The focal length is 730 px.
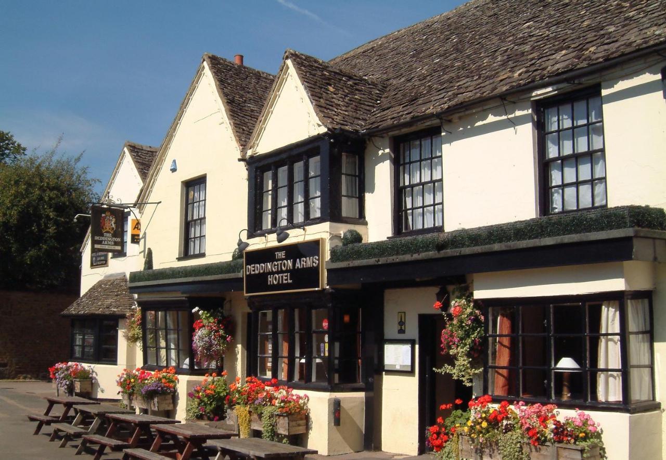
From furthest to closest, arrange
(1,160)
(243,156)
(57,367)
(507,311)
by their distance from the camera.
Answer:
(1,160) → (57,367) → (243,156) → (507,311)

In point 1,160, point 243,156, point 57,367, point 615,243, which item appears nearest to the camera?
point 615,243

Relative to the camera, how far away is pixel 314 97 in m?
13.2

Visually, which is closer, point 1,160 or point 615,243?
point 615,243

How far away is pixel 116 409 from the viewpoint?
14203 mm

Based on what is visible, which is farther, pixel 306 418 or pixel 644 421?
pixel 306 418

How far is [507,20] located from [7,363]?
22.9 m

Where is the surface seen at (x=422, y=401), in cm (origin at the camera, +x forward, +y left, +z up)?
(1195, -146, -281)

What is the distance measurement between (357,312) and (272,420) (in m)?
2.37

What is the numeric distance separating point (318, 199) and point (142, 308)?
23.5 feet

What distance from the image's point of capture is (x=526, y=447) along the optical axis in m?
8.61

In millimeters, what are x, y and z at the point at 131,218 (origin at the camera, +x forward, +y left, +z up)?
(19734, 5438, 302)

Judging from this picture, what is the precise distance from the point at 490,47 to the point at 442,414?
21.0 feet

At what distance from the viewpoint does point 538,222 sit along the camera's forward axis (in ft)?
30.3

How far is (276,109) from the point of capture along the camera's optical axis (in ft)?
46.4

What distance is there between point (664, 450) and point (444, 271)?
360 centimetres

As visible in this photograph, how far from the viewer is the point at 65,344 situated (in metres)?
29.6

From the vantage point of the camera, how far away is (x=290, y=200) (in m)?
13.7

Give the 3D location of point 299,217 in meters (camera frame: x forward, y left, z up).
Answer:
(13.62, 0.62, 0.24)

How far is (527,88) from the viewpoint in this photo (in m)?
10.1

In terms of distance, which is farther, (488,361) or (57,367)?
(57,367)

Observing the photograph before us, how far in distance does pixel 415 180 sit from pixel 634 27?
13.5 ft

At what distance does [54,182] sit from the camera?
28.5 m
